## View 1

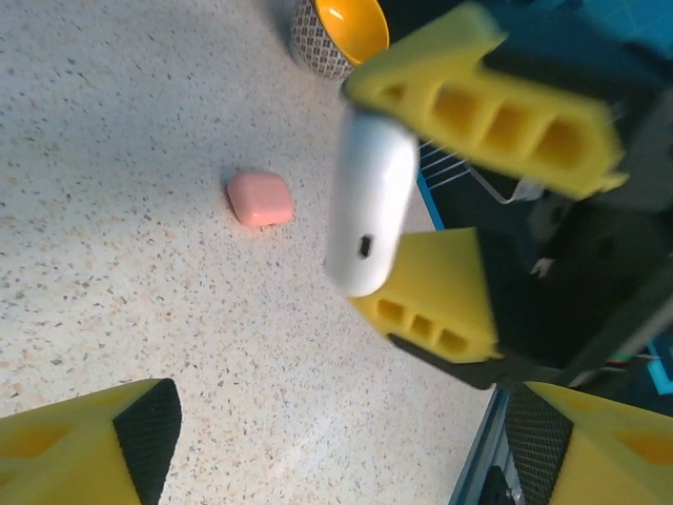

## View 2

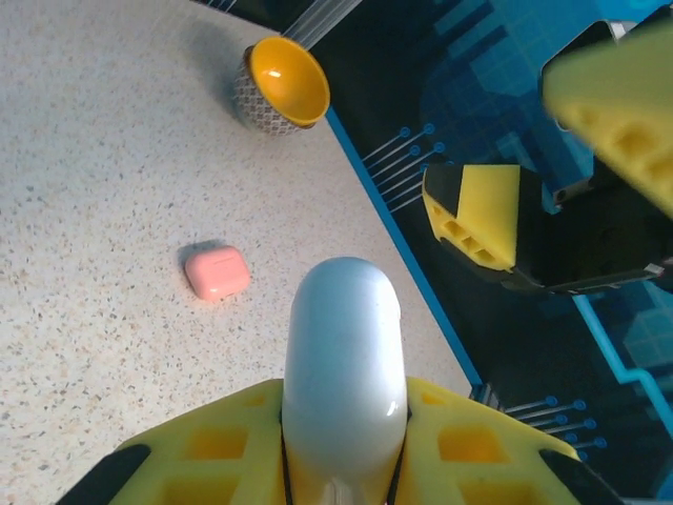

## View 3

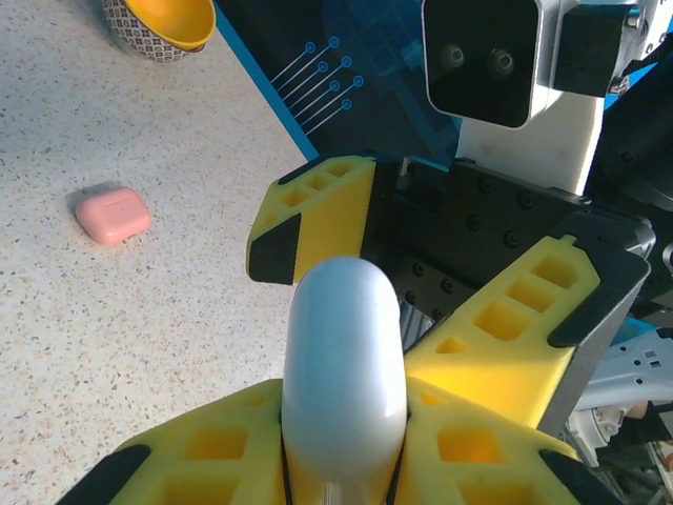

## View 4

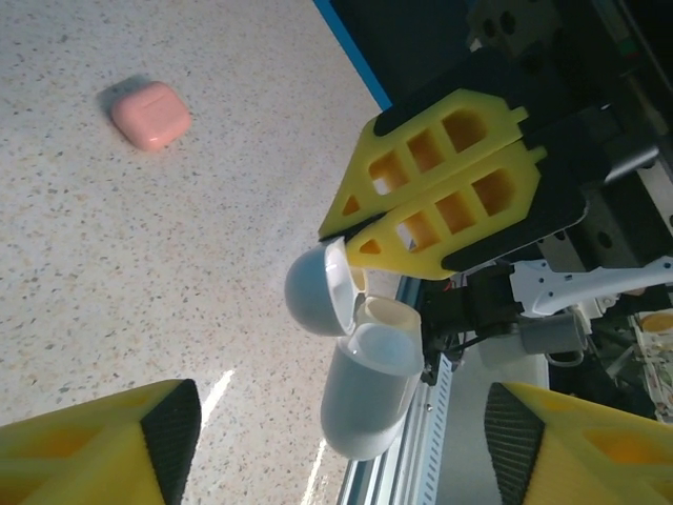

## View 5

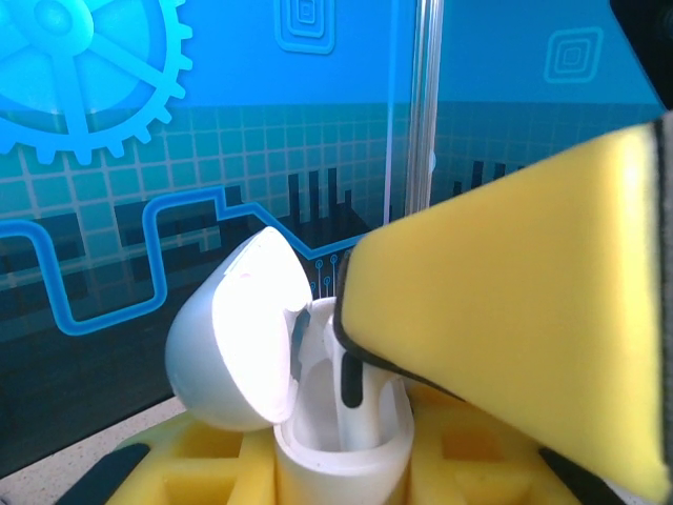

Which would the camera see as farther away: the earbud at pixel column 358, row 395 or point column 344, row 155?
Point column 344, row 155
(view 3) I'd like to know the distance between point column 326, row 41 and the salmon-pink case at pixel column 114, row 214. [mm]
Around 487 millimetres
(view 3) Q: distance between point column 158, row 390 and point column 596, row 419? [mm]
Around 1330 millimetres
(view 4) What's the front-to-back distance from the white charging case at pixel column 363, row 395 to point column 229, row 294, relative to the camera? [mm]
Around 253 millimetres
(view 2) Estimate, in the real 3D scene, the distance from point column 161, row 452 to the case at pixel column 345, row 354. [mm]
Around 31 millimetres
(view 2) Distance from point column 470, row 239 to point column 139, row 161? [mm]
Around 300 millimetres
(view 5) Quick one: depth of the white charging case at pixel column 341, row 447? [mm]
Around 60 millimetres
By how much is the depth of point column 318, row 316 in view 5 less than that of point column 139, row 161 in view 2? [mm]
276 millimetres
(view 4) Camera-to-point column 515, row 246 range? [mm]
Around 108 millimetres
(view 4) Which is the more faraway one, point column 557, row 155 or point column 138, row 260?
Point column 138, row 260
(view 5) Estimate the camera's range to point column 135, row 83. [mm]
Around 473 millimetres
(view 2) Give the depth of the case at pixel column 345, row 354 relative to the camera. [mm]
Around 65 millimetres
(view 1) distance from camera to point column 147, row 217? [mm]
Around 255 millimetres
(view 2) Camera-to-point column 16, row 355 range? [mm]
Around 238 millimetres
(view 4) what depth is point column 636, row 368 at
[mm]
Around 3146 millimetres
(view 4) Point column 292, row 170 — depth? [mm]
Around 453 millimetres
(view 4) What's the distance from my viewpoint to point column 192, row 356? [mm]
Around 304 millimetres
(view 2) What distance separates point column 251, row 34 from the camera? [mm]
Around 632 millimetres
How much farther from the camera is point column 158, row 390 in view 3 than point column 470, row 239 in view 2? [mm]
124 millimetres
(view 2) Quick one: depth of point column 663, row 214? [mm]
Around 168 millimetres
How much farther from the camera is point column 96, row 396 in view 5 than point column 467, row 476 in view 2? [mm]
472 millimetres
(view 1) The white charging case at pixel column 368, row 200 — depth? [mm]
Around 104 millimetres
